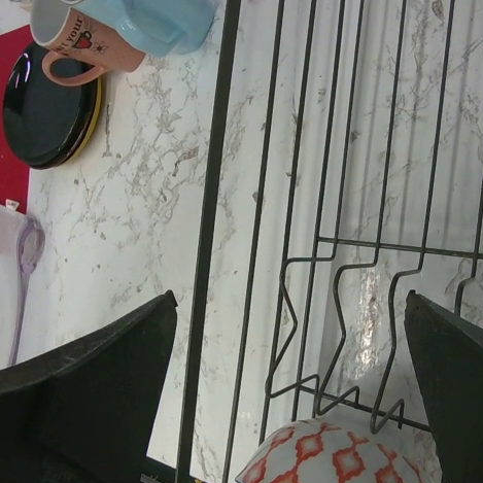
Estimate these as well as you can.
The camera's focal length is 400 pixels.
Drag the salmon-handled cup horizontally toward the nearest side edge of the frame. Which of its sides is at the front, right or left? left
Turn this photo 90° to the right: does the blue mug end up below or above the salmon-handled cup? below
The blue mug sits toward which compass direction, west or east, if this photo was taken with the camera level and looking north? west
